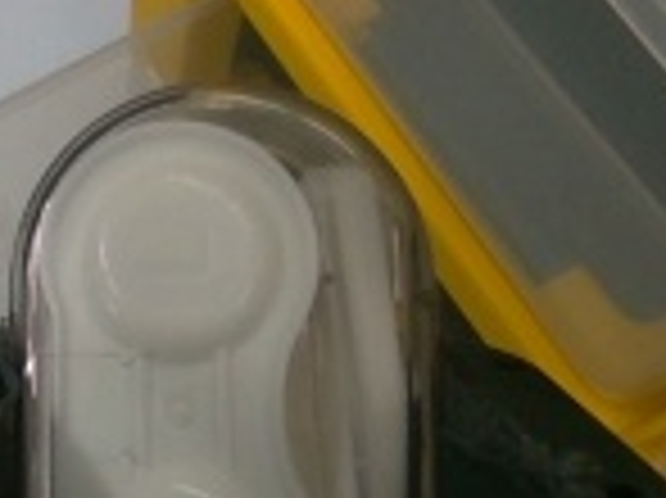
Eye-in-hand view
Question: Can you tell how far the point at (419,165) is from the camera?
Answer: Maybe 0.194 meters.

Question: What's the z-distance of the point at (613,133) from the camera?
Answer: 0.209 meters.

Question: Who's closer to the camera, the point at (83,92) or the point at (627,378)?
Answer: I'd say the point at (627,378).

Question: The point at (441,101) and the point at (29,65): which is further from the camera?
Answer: It would be the point at (29,65).

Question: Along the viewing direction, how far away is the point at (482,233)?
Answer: Somewhere near 0.189 meters.

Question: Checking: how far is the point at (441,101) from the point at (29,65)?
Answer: Roughly 0.175 meters in a straight line.

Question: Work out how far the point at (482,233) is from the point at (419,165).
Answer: Close to 0.018 meters.

